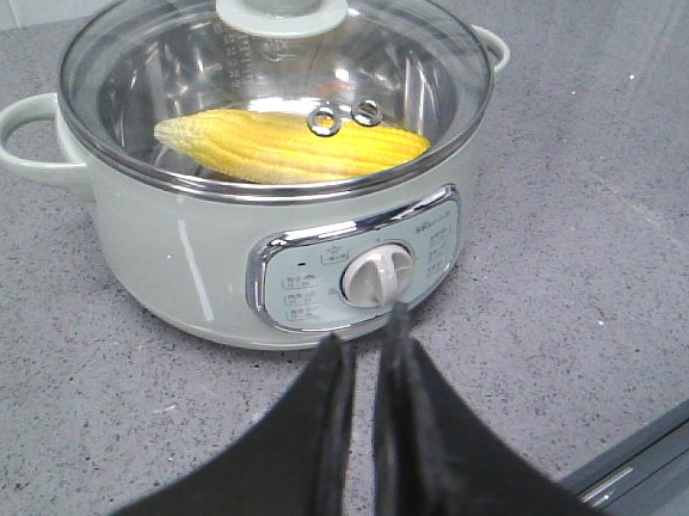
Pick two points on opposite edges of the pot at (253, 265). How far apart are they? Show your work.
Real span ≈ 23.5 cm
Opposite edges: (6, 166), (478, 166)
Apparent span = 478 − 6 = 472 px
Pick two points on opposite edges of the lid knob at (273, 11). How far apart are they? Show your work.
Real span ≈ 6.6 cm
Opposite edges: (217, 11), (346, 11)
Apparent span = 346 − 217 = 129 px
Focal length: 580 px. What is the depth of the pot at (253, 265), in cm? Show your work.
Distance = focal length × real span / apparent span = 580 × 23.5 / 472 = 28.9 cm
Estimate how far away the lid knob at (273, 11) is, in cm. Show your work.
Distance = focal length × real span / apparent span = 580 × 6.6 / 129 = 29.7 cm
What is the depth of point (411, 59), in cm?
38.4
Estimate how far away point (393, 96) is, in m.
0.393
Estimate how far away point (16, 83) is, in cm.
54.5
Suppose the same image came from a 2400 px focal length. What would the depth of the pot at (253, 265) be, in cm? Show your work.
Distance = focal length × real span / apparent span = 2400 × 23.5 / 472 = 119.5 cm
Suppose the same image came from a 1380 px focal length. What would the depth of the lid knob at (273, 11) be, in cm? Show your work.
Distance = focal length × real span / apparent span = 1380 × 6.6 / 129 = 70.6 cm
